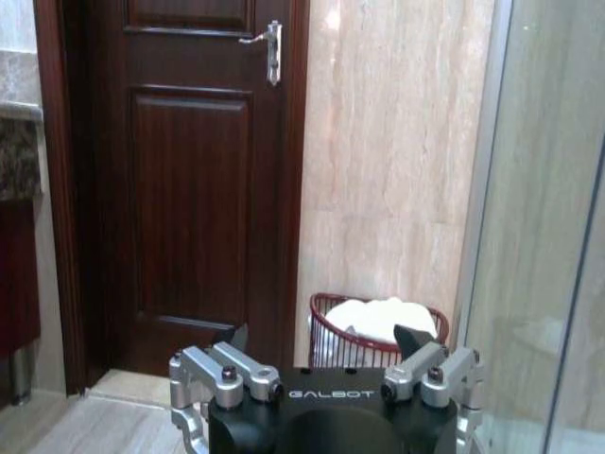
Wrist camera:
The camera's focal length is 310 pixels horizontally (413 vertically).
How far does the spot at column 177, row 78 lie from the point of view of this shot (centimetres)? Approximately 100 cm
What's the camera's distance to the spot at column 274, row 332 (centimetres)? Approximately 111 cm
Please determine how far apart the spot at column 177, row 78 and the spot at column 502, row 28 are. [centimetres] Approximately 96 cm
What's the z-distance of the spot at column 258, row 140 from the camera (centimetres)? Approximately 101 cm
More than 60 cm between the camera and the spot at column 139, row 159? Yes
